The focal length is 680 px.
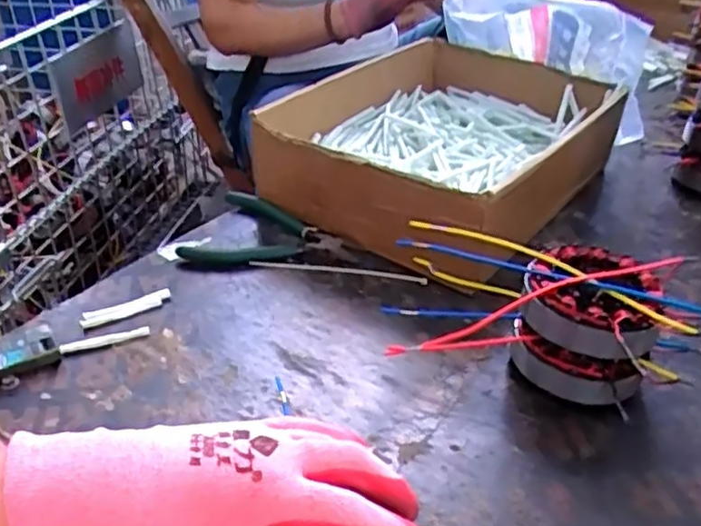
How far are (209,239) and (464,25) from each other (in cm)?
40.8

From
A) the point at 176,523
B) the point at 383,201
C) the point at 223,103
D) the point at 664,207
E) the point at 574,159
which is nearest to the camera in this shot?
the point at 176,523

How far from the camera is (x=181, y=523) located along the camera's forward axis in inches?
10.81

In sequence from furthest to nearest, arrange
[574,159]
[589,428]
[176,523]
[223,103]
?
[223,103] > [574,159] > [589,428] > [176,523]

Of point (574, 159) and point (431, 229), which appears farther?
point (574, 159)

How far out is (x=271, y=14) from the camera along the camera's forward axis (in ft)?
3.329

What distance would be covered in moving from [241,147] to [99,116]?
268mm

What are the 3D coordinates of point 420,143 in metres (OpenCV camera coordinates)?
(0.071, -0.121, 0.684)

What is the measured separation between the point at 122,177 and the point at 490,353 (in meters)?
0.955

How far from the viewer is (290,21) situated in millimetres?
1001

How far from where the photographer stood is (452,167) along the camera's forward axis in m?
0.655

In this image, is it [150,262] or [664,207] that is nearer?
[150,262]

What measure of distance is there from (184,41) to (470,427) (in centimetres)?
112.8

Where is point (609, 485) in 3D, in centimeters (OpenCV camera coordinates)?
(15.2, 13.0, 39.8)

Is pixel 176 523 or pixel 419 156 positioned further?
pixel 419 156

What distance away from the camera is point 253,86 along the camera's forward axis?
1021mm

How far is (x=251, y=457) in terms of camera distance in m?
0.294

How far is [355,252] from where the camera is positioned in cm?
57.8

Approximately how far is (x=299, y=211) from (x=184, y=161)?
98.0cm

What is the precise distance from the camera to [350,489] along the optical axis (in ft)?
1.012

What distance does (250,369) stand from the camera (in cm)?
46.5

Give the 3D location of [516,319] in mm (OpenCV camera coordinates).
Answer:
(114, 39, 466)

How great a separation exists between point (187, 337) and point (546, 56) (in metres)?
0.558
